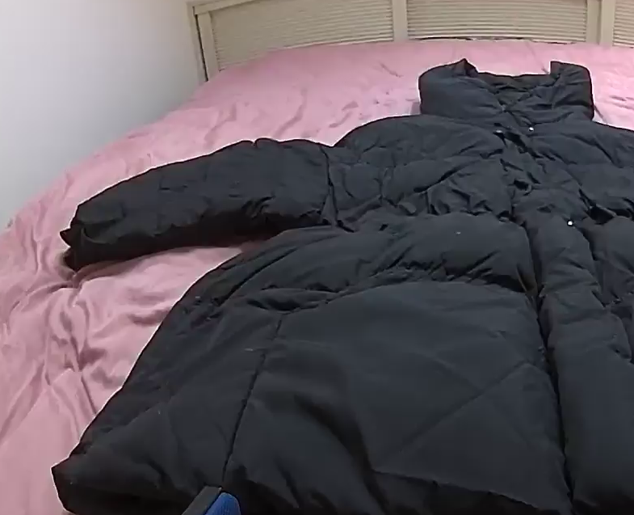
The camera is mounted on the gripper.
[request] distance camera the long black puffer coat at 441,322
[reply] The long black puffer coat at 441,322 sits about 26.3 cm away.
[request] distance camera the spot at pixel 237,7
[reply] The spot at pixel 237,7 sits about 174.1 cm away.
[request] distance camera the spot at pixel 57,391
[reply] The spot at pixel 57,391 sits about 41.5 cm away.
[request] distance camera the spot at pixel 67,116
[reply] The spot at pixel 67,116 sits about 121.4 cm away.
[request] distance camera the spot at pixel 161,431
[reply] The spot at pixel 161,431 sits about 24.9 cm away.
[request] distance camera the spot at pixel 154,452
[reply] The spot at pixel 154,452 sits about 23.7 cm away.
